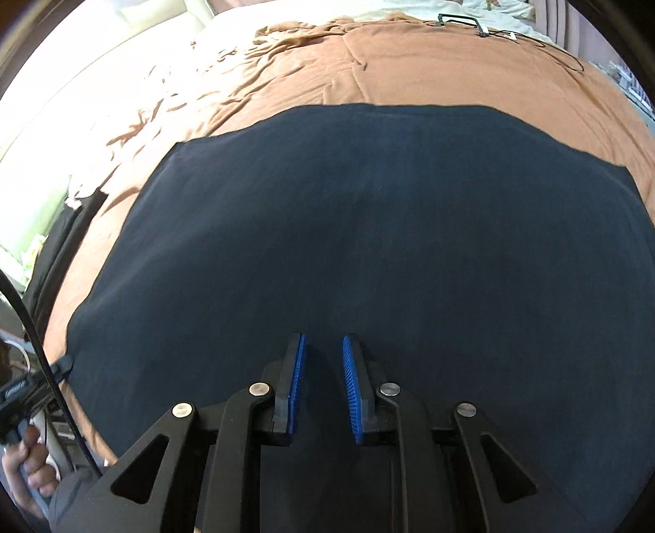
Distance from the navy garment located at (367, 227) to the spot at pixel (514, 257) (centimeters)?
Around 9.6 cm.
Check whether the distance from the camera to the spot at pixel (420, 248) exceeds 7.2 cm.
yes
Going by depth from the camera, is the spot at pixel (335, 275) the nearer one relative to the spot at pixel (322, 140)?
yes
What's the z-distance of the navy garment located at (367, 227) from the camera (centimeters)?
16.2 cm from the camera.
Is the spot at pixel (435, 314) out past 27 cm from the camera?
no
